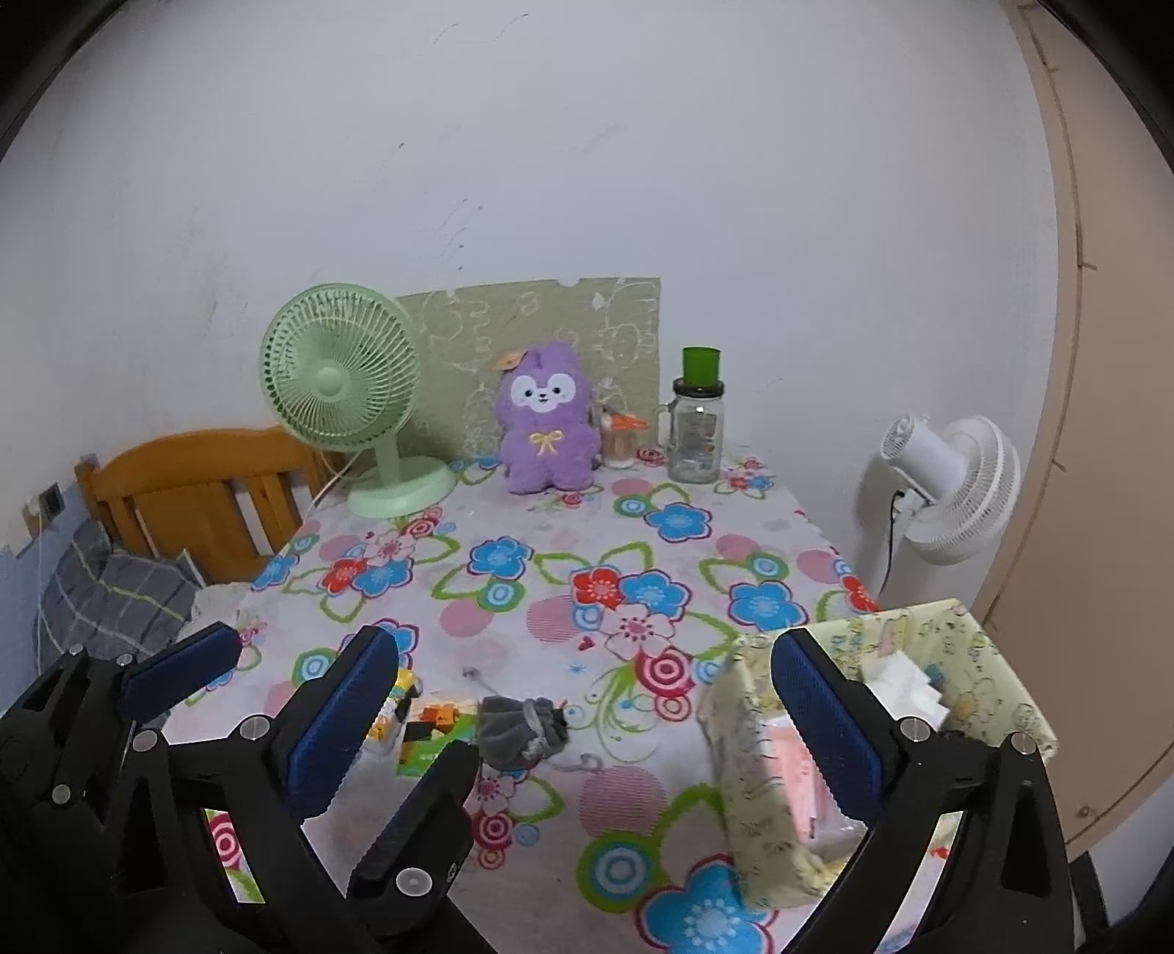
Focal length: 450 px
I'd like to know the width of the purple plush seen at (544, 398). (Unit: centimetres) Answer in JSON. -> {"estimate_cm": 12.6}
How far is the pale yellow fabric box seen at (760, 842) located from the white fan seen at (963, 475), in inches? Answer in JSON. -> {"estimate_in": 29.4}
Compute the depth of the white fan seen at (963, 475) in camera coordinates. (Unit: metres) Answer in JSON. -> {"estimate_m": 0.582}
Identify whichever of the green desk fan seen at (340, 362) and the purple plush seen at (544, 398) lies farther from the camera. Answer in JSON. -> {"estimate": "purple plush"}
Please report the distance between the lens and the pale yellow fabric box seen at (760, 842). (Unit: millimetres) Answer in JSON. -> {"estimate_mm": 158}
